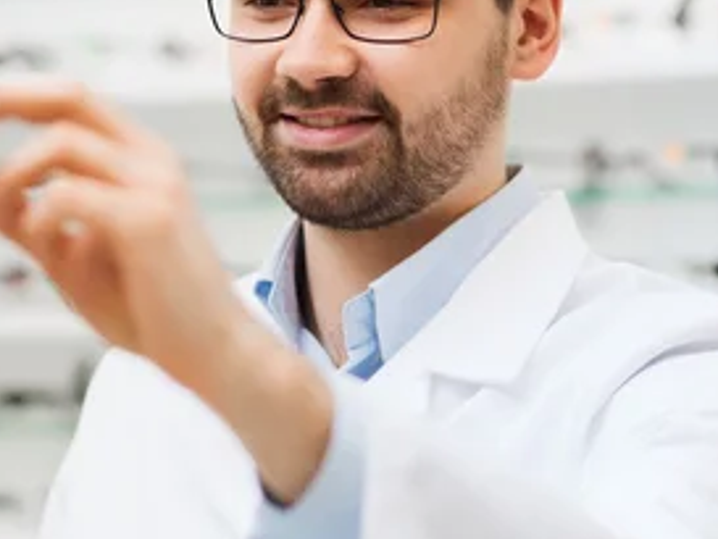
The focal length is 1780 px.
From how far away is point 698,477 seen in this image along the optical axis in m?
1.05

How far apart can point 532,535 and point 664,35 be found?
2019mm

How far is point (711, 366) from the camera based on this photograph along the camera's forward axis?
1.16 metres

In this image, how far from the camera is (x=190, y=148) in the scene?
3.12 m

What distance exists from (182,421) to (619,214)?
5.18ft

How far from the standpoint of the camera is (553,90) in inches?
109

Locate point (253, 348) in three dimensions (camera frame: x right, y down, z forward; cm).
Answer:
(-5, 4, 79)

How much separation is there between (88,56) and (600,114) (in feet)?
3.07

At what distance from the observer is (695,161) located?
2.78m

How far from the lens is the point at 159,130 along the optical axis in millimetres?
3139

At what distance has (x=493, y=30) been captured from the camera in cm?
137

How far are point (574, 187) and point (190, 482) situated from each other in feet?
5.21

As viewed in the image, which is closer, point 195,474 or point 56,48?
point 195,474

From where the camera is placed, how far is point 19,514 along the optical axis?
3117 mm

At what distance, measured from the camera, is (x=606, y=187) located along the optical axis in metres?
2.81

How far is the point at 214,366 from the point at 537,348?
0.52 metres

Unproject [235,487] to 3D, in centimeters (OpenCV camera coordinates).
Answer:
(-9, 16, 132)

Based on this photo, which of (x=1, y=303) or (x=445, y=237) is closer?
(x=445, y=237)

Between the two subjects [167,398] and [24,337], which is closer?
[167,398]

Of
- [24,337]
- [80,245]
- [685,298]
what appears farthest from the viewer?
[24,337]

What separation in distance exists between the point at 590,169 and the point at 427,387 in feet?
5.19

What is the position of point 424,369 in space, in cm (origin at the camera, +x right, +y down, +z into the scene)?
(5, 7, 128)

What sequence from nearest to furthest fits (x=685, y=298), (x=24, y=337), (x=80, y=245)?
(x=80, y=245) → (x=685, y=298) → (x=24, y=337)
